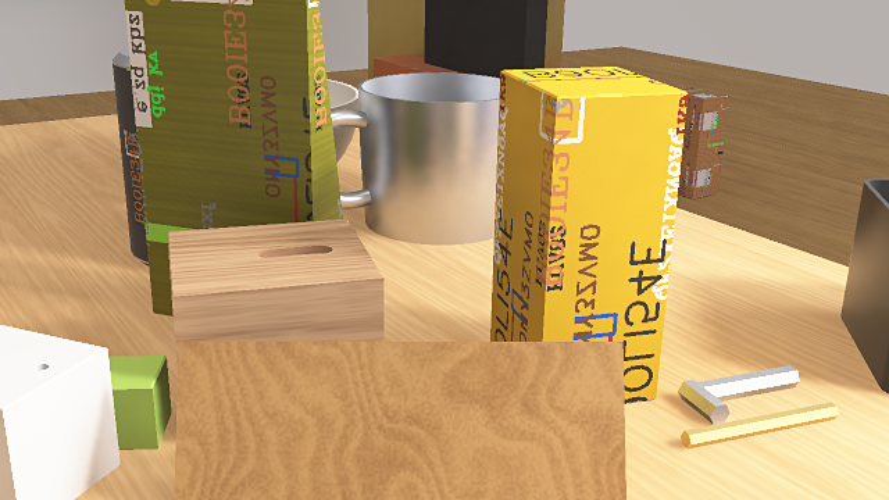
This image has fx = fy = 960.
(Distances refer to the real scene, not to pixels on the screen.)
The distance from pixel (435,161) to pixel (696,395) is 8.5 inches.
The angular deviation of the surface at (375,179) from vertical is 3 degrees.
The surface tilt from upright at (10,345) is 90 degrees.
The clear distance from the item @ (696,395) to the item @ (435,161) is 7.8 inches.
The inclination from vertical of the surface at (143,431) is 0 degrees.
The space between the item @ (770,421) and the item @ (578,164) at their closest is 1.2 inches.
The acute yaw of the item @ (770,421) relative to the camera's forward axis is 69 degrees.
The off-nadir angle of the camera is 70 degrees.
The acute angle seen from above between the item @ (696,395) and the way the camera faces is 69 degrees.
